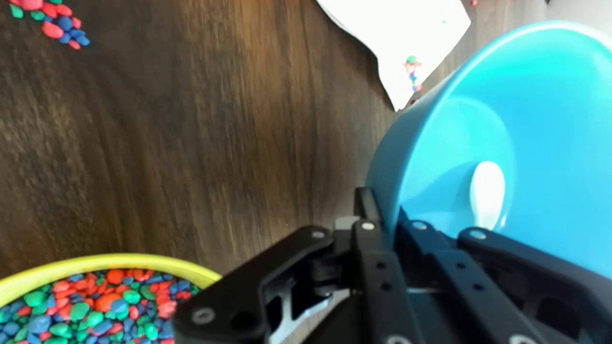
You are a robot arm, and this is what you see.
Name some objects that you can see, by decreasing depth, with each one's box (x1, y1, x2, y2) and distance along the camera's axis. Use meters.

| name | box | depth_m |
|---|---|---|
| white paper | [317, 0, 470, 111] | 0.285 |
| white plastic spoon | [470, 161, 505, 230] | 0.217 |
| colorful pebble | [0, 269, 199, 344] | 0.173 |
| yellow bowl | [0, 254, 221, 307] | 0.140 |

